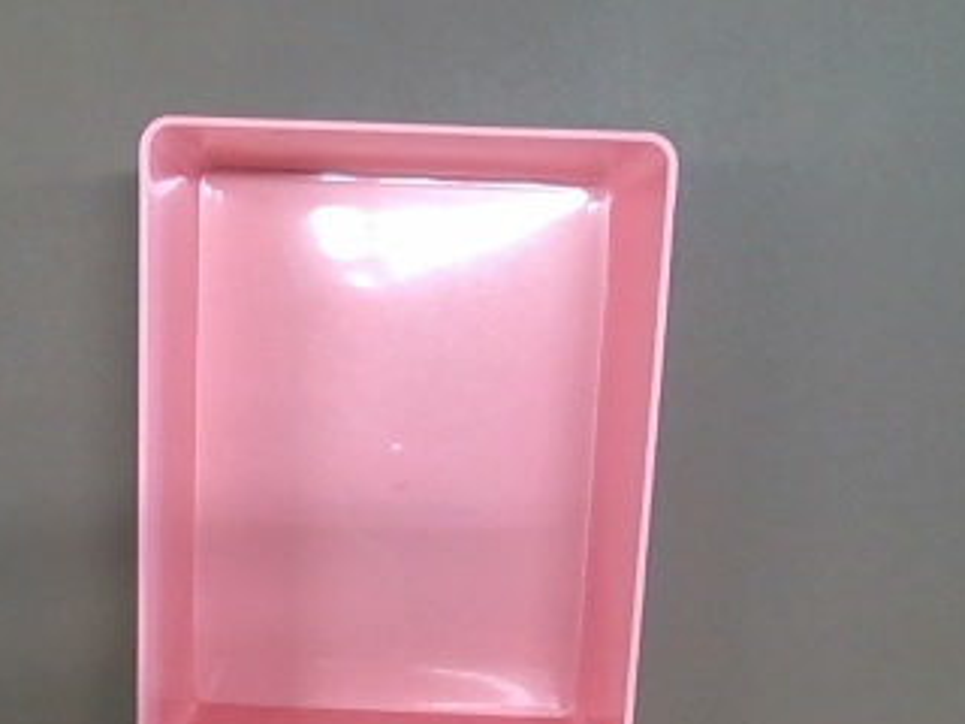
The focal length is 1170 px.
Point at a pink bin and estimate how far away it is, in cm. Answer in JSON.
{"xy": [405, 321], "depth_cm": 63.0}
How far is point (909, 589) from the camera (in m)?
0.647
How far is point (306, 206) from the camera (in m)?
0.622
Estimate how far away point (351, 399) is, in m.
0.639
